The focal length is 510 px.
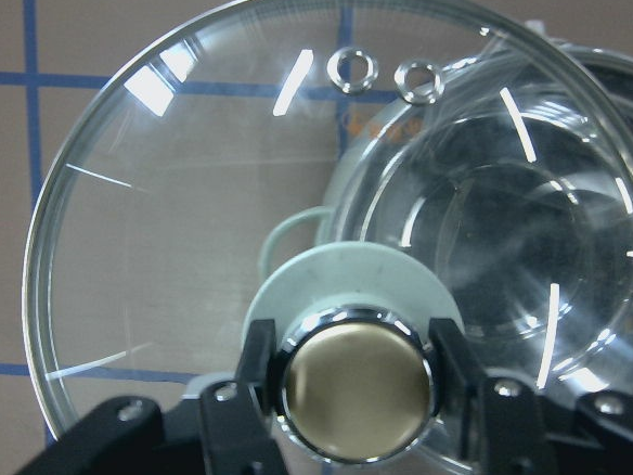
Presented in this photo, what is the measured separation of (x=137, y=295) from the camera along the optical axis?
416mm

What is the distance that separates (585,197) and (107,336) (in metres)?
0.362

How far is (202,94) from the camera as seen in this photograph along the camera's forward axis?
1.245 ft

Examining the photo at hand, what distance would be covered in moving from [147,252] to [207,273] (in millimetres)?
51

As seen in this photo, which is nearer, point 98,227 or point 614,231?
point 614,231

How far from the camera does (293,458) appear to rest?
0.415 metres

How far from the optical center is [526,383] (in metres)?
0.112

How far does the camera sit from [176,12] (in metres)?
0.371

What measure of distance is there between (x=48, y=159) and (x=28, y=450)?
0.818 feet

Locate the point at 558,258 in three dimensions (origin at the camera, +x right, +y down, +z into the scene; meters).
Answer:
(0.125, 0.011, 0.262)

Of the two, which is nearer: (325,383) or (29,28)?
(325,383)

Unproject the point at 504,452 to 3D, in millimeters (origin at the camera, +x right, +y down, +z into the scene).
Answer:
(30, 35, 83)

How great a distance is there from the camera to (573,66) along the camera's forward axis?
19.5 cm

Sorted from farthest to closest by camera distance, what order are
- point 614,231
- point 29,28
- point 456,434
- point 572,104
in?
point 29,28
point 614,231
point 572,104
point 456,434

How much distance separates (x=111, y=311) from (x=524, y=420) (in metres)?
0.375

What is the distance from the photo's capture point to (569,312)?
0.858 feet

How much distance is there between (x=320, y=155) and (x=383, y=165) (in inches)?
6.59

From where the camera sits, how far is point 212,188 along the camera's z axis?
0.398 meters

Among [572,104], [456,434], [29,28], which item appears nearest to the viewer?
[456,434]

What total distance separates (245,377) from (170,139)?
30.0cm

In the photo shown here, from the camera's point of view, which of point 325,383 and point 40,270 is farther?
point 40,270

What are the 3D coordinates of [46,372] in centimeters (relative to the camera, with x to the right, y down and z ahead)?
(-10.9, 5.5, 20.6)

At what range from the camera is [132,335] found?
430 mm
